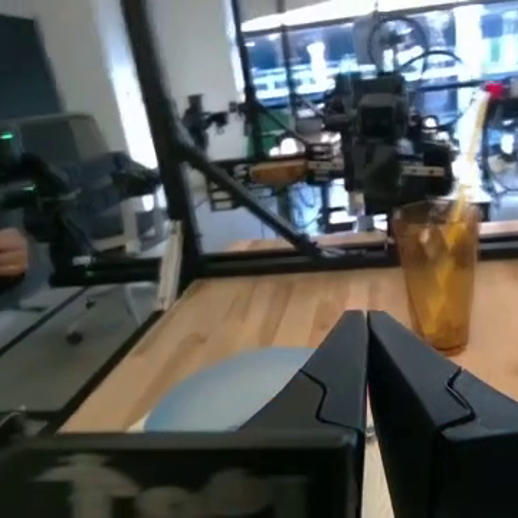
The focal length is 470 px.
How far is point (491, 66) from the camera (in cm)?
425.4
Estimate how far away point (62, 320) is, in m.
2.719
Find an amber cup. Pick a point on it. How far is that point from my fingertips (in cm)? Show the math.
Where the fingertips would meet: at (375, 337), depth ≈ 10.9 cm
Amber cup: at (436, 225), depth ≈ 47.0 cm
Forward = object depth - fingertip depth = 47.0 - 10.9 = 36.1 cm
Right of the fingertips ≈ 9.7 cm
Down from the fingertips ≈ -5.0 cm
Straight-line distance = √(forward² + right² + down²) = √(36.1² + 9.7² + (-5.0)²) = 37.7 cm
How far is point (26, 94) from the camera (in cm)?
319.5
